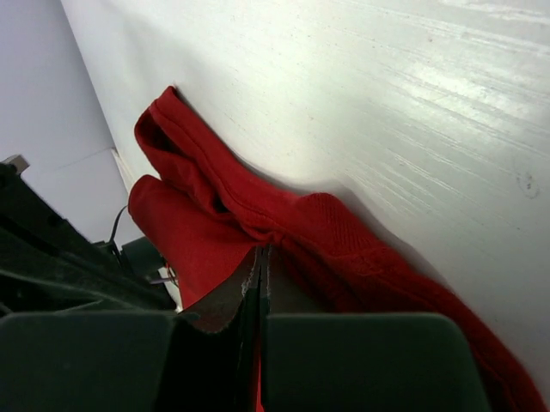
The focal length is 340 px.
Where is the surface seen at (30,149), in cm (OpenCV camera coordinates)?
(-47.4, -11.3, 64.7)

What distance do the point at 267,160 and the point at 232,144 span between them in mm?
32

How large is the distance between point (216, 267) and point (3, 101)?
63.4 centimetres

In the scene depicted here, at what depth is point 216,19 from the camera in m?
0.127

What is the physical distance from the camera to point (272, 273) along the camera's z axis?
0.355 ft

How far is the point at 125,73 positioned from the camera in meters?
0.316

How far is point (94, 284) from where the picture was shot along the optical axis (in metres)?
0.183

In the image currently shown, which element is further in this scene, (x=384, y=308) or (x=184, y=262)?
(x=184, y=262)

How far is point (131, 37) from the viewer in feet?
0.804

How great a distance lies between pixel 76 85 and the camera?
62.4 cm

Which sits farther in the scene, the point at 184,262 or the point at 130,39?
the point at 130,39

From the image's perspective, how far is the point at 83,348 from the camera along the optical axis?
32 millimetres

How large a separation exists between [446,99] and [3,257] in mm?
202

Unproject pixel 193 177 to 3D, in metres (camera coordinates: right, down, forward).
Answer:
(-0.048, -0.018, 0.199)

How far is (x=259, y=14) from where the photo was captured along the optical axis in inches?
4.05

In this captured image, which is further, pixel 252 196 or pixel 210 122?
pixel 210 122

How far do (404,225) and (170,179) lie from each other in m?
0.183

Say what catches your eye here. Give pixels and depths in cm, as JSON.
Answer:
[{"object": "red shirt", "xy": [326, 227], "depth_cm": 10.8}]
